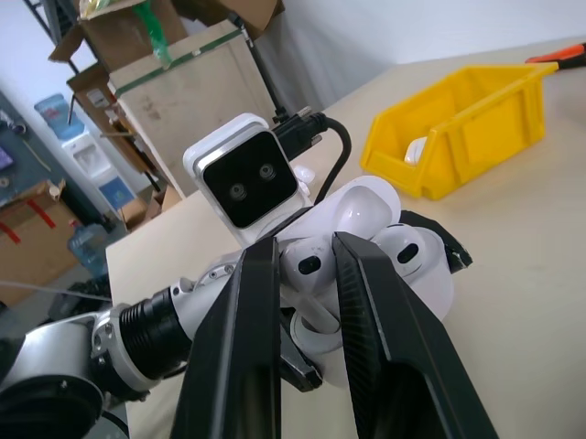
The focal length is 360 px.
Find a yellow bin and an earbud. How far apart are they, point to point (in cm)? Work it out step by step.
Yellow bin: pixel (479, 116), depth ≈ 34.7 cm
Earbud: pixel (399, 241), depth ≈ 11.9 cm
Difference in the image plane ≈ 18.3 cm
Depth difference = 34.7 - 11.9 = 22.8 cm
Distance = √(difference in the image plane² + depth difference²) = √(18.3² + 22.8²) = 29.2 cm
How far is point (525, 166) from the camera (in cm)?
38.3
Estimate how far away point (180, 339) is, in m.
0.240
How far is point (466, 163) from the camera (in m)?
0.369
